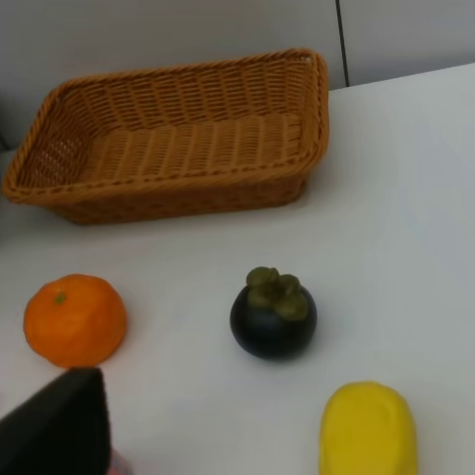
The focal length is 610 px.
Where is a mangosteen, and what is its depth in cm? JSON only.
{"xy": [272, 315], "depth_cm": 41.0}
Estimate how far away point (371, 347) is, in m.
0.441
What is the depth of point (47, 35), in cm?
67.1
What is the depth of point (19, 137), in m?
0.768
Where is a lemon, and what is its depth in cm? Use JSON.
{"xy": [369, 430], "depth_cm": 33.3}
